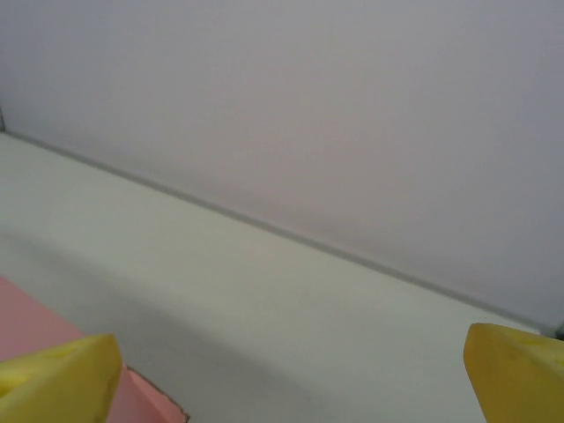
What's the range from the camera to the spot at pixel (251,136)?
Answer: The camera is 0.551m from the spot at pixel (251,136).
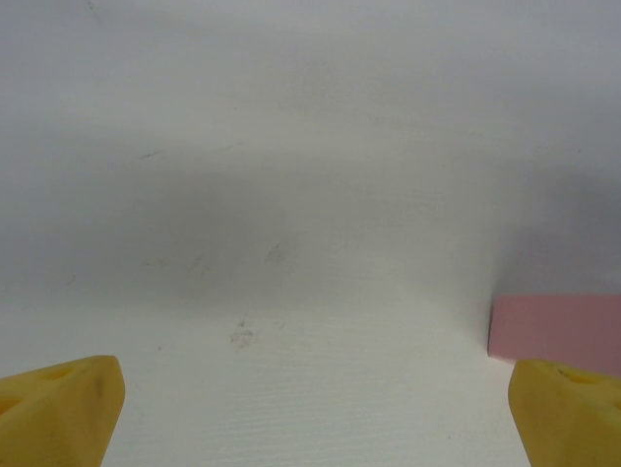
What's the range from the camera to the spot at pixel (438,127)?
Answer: The camera is 0.303m from the spot at pixel (438,127).
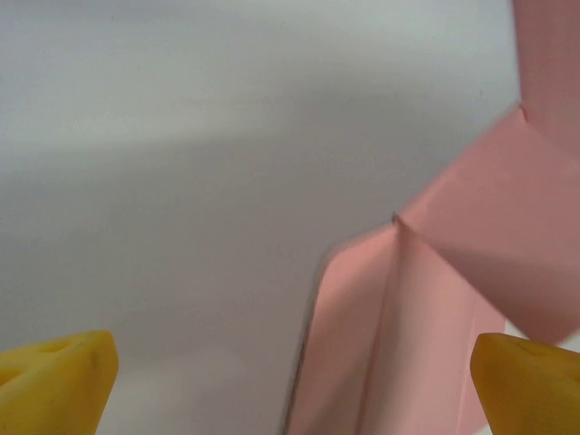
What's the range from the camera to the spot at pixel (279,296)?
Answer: The camera is 0.177m from the spot at pixel (279,296).
